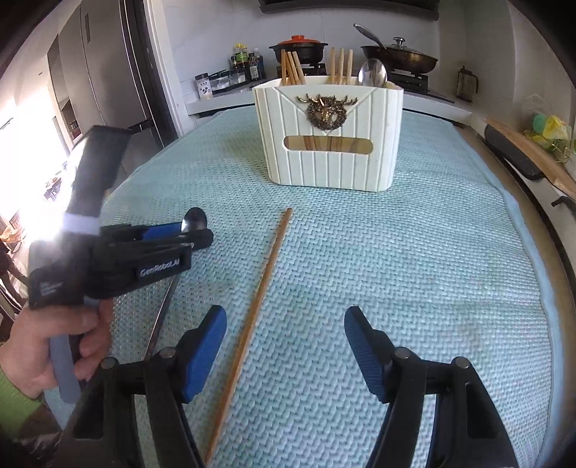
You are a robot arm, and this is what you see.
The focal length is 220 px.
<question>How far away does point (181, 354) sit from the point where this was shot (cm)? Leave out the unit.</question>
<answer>7.3</answer>
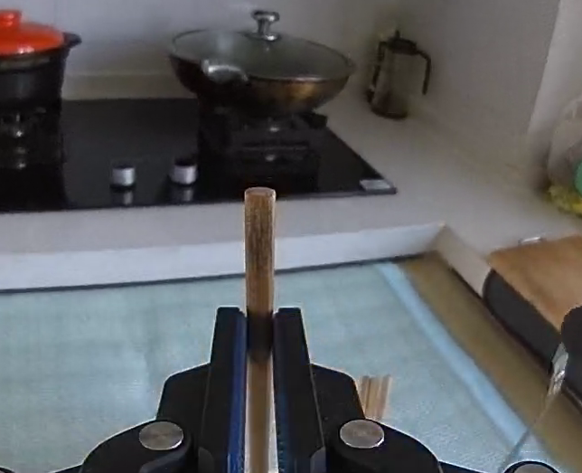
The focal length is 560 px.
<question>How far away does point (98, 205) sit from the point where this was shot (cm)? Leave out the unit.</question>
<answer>70.4</answer>
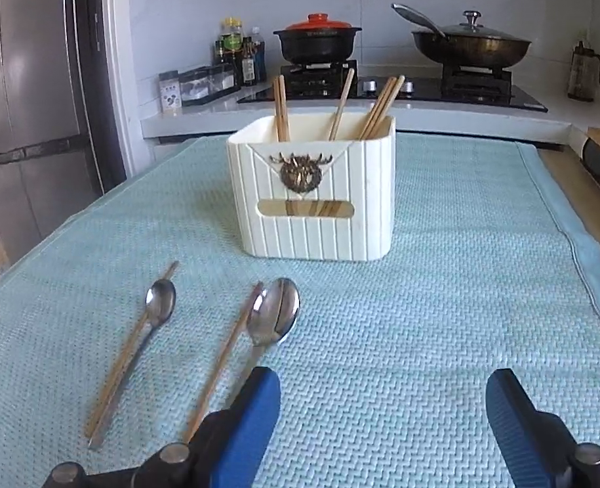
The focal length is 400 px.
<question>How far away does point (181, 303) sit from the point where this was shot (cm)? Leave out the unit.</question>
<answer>37.5</answer>
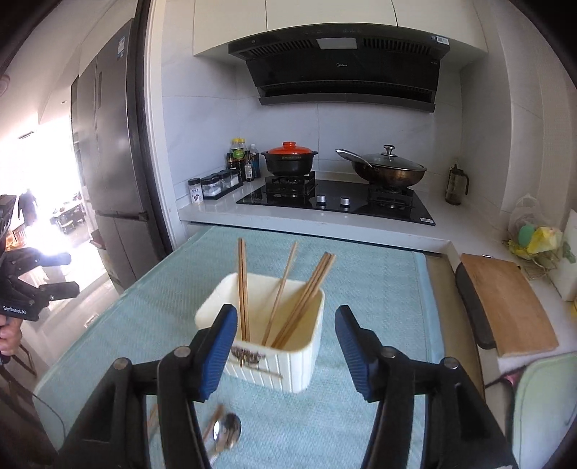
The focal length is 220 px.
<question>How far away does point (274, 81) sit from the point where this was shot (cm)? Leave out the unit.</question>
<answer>83.8</answer>
